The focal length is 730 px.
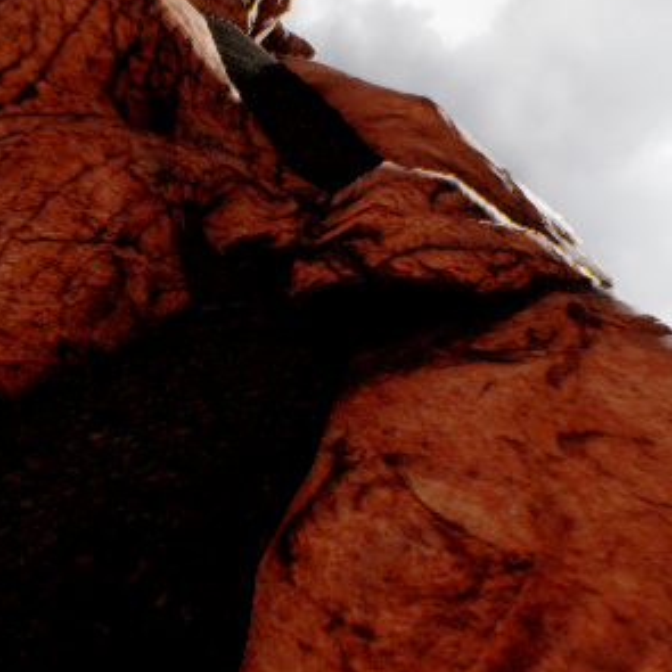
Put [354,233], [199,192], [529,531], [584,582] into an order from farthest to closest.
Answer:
[199,192] → [354,233] → [529,531] → [584,582]

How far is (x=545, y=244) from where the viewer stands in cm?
604

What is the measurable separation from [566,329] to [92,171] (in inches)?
151

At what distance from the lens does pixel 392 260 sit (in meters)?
5.92

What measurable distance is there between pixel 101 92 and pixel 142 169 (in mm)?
1118

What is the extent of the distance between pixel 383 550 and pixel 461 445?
0.91 m

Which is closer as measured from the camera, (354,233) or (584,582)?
(584,582)

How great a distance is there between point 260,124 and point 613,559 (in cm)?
613

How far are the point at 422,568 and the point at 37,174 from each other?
4.17m

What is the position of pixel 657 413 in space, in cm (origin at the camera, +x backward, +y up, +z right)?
(-469, -47, 196)

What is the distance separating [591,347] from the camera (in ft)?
17.2

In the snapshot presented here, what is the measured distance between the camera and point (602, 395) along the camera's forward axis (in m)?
4.82

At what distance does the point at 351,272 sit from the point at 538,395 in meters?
1.76

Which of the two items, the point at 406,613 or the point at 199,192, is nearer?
the point at 406,613

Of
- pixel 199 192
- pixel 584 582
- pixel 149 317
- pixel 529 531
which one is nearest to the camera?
pixel 584 582

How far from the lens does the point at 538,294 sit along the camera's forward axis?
5696 mm

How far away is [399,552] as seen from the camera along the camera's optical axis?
4.04 m

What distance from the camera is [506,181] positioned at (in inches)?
411

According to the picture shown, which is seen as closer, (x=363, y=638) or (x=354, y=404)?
(x=363, y=638)

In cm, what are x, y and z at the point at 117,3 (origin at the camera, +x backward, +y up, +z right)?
(-687, 323, -214)

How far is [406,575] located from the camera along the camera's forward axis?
394 cm

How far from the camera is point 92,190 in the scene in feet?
18.2

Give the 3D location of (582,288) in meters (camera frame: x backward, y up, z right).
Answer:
(-5.86, 0.38, 1.89)
